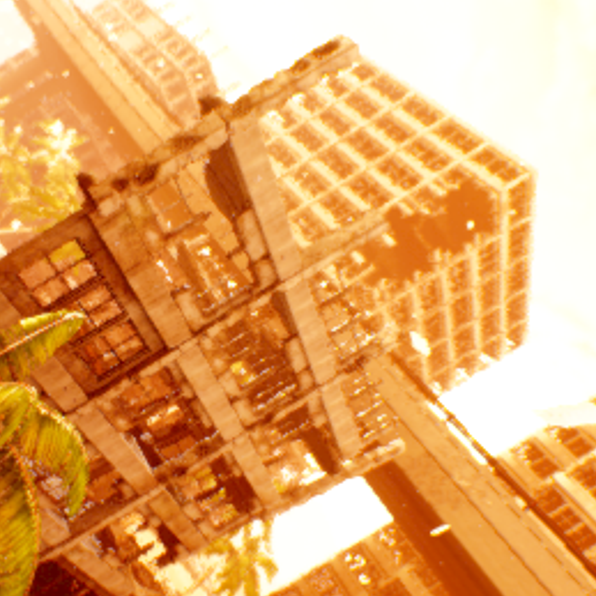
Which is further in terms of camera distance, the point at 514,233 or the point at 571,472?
the point at 514,233

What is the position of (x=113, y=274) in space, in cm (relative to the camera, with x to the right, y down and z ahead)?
(-408, -50, 1558)

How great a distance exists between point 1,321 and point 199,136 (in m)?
5.53

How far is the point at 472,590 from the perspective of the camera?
3617cm

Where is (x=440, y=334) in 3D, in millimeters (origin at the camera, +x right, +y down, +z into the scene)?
(12693, 3701, 74361)

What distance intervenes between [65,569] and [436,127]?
57478mm

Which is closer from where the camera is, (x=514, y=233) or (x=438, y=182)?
(x=438, y=182)

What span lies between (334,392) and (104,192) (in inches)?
444

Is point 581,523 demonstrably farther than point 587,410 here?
Yes

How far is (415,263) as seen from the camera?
71.7 meters

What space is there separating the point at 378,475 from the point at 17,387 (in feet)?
116

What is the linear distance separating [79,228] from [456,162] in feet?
186

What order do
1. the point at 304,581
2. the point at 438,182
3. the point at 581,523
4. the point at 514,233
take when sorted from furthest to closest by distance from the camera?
the point at 514,233 → the point at 438,182 → the point at 304,581 → the point at 581,523

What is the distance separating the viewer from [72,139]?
7321cm

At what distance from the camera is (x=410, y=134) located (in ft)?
233

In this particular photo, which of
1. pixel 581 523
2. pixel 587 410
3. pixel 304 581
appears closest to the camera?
pixel 587 410

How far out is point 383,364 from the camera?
127ft

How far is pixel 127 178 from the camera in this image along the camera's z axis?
1425 centimetres

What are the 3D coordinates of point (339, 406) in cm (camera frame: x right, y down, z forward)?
(108, 344, 2373)

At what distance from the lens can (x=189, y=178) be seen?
2002 inches

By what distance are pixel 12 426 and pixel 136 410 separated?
22769 millimetres

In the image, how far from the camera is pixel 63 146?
74856 mm

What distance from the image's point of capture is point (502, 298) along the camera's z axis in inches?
2977
